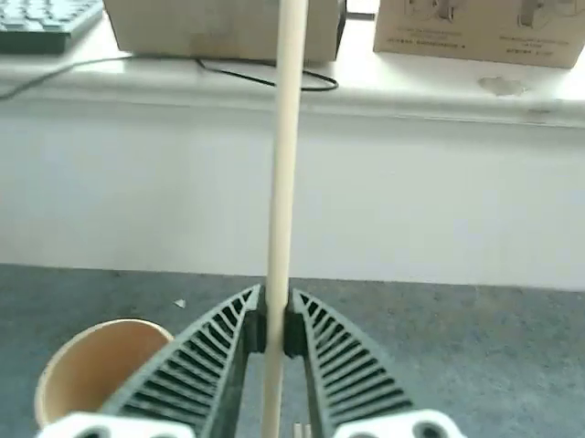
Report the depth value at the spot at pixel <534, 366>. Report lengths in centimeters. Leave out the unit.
44.1

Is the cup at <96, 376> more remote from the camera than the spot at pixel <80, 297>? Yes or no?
No.

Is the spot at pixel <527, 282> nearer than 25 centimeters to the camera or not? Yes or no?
No.

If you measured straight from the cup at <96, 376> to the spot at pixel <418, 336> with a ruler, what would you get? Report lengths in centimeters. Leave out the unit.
33.1

